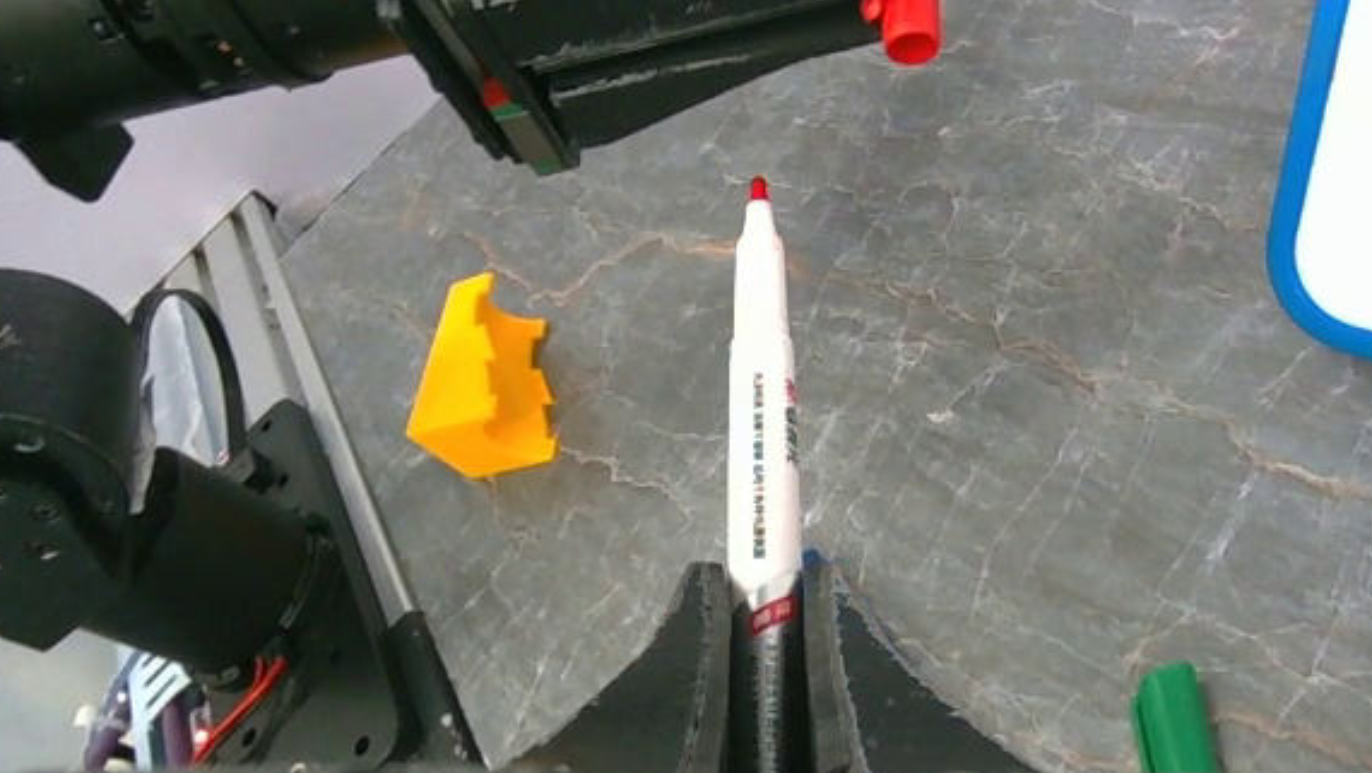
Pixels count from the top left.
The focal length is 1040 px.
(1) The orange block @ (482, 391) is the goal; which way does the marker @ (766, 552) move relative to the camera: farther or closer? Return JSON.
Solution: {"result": "farther"}
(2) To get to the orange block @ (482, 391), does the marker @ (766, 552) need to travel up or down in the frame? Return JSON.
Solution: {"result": "up"}
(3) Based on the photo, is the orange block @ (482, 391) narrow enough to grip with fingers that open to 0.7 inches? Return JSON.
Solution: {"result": false}
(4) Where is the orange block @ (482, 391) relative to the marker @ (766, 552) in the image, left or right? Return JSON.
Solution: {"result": "left"}
